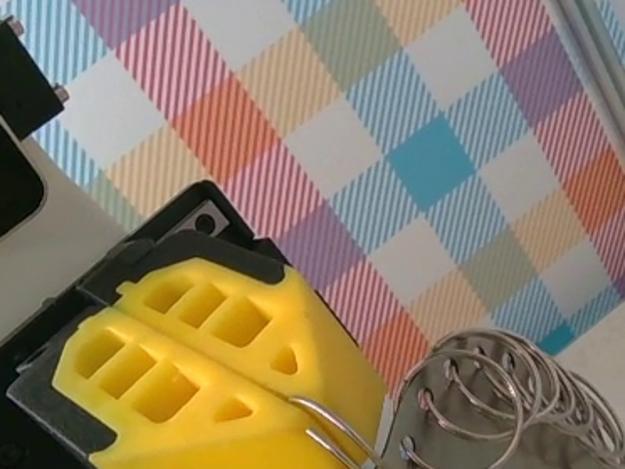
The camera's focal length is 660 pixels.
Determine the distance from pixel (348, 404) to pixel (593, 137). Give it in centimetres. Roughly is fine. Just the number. 83
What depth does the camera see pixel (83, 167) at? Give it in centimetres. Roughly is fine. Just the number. 73
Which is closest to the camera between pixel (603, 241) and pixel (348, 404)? pixel (348, 404)
